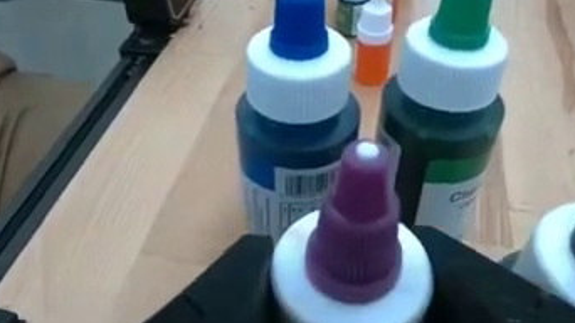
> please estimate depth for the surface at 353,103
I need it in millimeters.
150 mm.
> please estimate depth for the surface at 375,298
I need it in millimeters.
84 mm.
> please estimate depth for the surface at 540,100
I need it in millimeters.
279 mm.
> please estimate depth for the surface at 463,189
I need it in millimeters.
159 mm.
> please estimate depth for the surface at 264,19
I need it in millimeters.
338 mm.
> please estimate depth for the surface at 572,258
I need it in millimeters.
88 mm.
